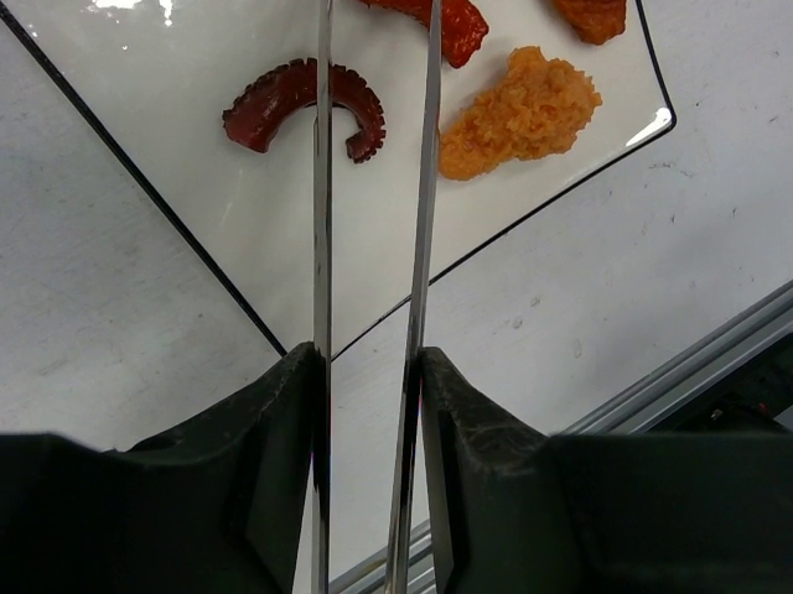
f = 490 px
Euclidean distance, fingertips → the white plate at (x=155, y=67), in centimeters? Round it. 13 centimeters
